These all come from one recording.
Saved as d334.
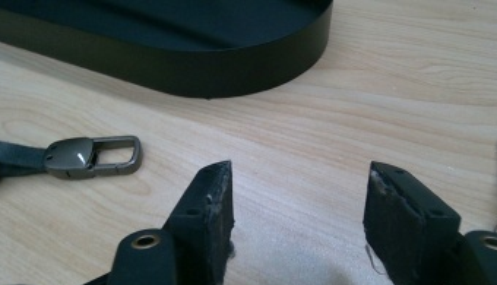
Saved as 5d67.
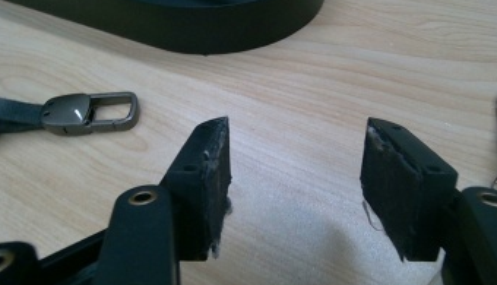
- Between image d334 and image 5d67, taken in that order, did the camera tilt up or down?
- down
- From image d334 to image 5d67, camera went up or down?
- down
